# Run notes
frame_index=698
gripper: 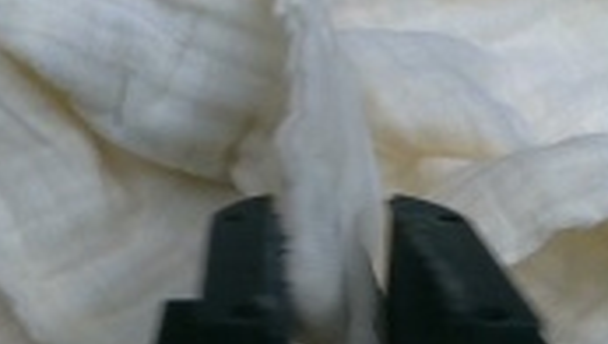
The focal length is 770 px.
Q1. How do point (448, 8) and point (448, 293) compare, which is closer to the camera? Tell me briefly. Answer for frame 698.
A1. Point (448, 293) is closer.

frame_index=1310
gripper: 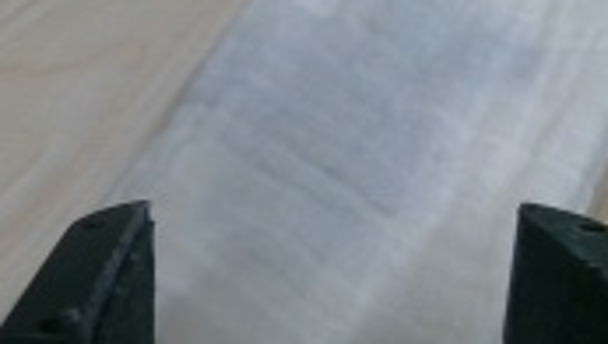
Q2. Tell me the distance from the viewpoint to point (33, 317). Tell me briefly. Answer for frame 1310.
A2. About 7.0 cm from the camera.

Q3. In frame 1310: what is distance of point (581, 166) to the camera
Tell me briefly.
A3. Approximately 15.8 cm.

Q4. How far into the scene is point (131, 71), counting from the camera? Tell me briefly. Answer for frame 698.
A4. 12.9 cm.

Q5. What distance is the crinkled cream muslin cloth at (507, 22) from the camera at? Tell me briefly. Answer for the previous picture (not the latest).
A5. About 17.4 cm from the camera.

